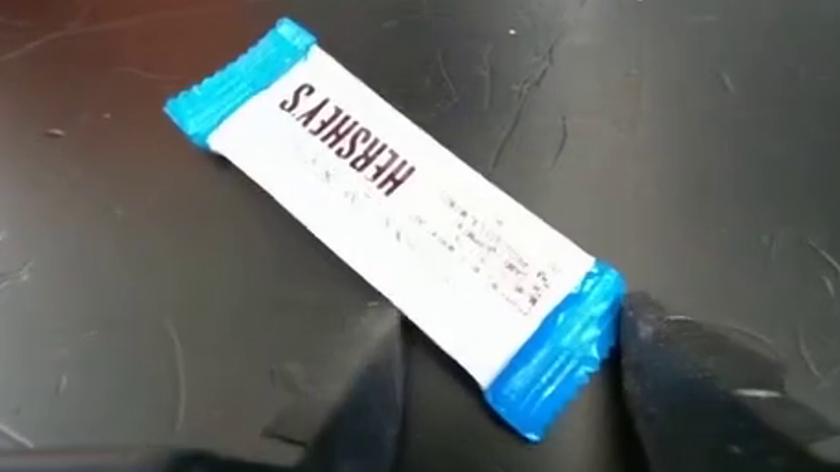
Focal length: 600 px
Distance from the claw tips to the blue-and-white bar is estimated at 28 mm.
